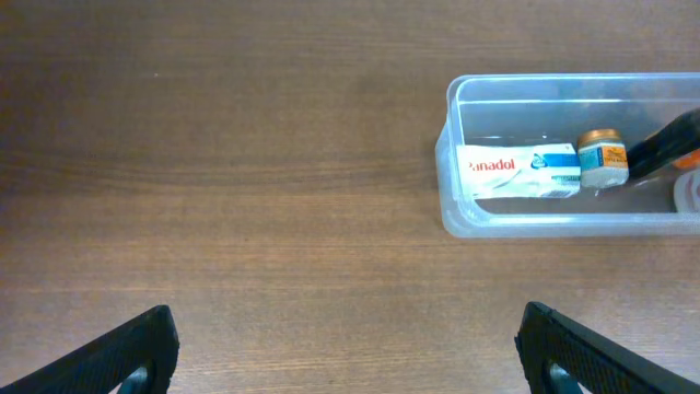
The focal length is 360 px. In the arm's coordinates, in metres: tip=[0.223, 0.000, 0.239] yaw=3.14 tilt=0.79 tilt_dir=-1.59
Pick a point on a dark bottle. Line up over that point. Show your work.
Dark bottle: pixel (669, 143)
Where the gripper would land: (345, 322)
Gap right in the picture ≈ 0.292 m
Gap up in the picture ≈ 0.153 m
Picture right, in the arm's axes = (cos(yaw), sin(yaw)) = (cos(3.14), sin(3.14)) = (-1.000, 0.002)
Picture up, in the arm's axes = (-sin(yaw), cos(yaw)) = (-0.002, -1.000)
Move = gap right × picture right + gap up × picture up = 0.292 × (-1.000, 0.002) + 0.153 × (-0.002, -1.000) = (-0.292, -0.152) m
Target = tip + move = (0.223, 0.000) + (-0.292, -0.152) = (-0.069, -0.152) m
Length of the move = √((-0.292)² + (-0.152)²) = 0.329 m
Lined up already (within 0.02 m)? 0.329 ≥ 0.02, so no
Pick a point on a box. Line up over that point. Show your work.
Box: pixel (509, 109)
Where the gripper would land: (345, 322)
Gap right in the picture ≈ 0.158 m
Gap up in the picture ≈ 0.197 m
Picture right, in the arm's axes = (cos(yaw), sin(yaw)) = (cos(3.14), sin(3.14)) = (-1.000, 0.002)
Picture up, in the arm's axes = (-sin(yaw), cos(yaw)) = (-0.002, -1.000)
Move = gap right × picture right + gap up × picture up = 0.158 × (-1.000, 0.002) + 0.197 × (-0.002, -1.000) = (-0.158, -0.197) m
Target = tip + move = (0.223, 0.000) + (-0.158, -0.197) = (0.065, -0.197) m
Length of the move = √((-0.158)² + (-0.197)²) = 0.253 m
Lined up already (within 0.02 m)? 0.253 ≥ 0.02, so no
